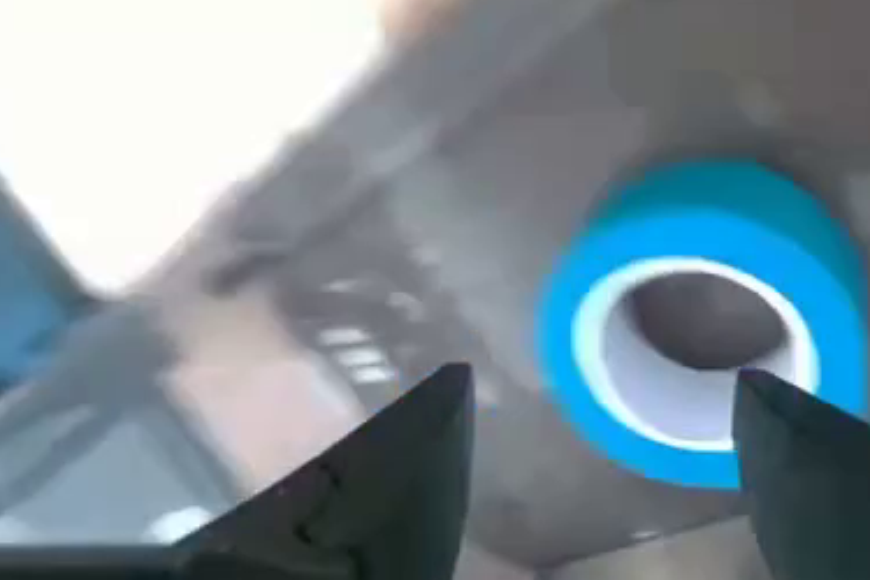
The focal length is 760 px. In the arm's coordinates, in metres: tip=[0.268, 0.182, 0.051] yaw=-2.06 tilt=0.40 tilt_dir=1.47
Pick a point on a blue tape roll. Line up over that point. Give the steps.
Blue tape roll: pixel (722, 219)
Where the gripper would land: (662, 283)
Offset right in the image ≈ 0.009 m
Offset up in the image ≈ 0.014 m
Image right, in the arm's axes = (cos(yaw), sin(yaw)) = (cos(-2.06), sin(-2.06)) = (-0.470, -0.883)
Image up, in the arm's axes = (-sin(yaw), cos(yaw)) = (0.883, -0.470)
Move = offset right × image right + offset up × image up = 0.009 × (-0.470, -0.883) + 0.014 × (0.883, -0.470) = (0.008, -0.015) m
Goal = tip + move = (0.268, 0.182) + (0.008, -0.015) = (0.276, 0.167) m
Length of the move = √(0.008² + (-0.015)²) = 0.017 m
Lined up to begin with (within 0.02 m)? 0.017 < 0.02, so yes
